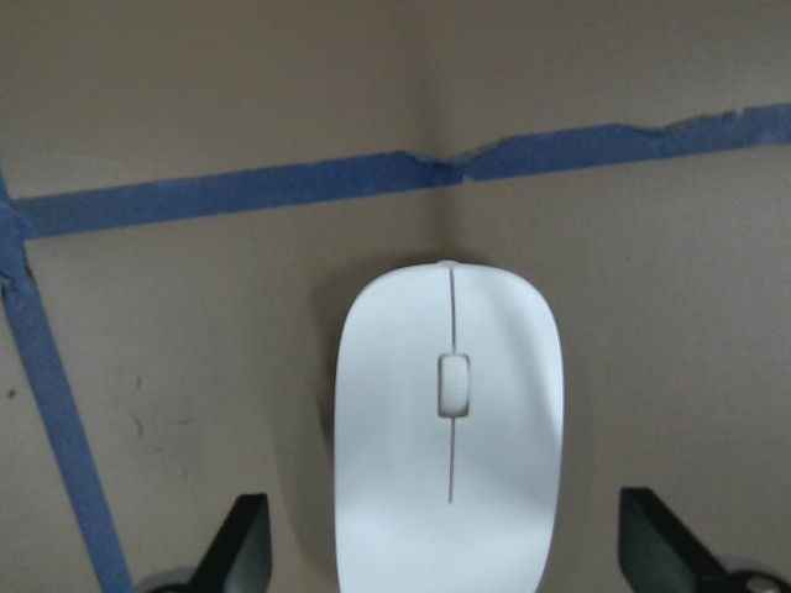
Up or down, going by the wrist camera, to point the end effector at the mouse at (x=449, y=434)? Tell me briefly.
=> Direction: up.
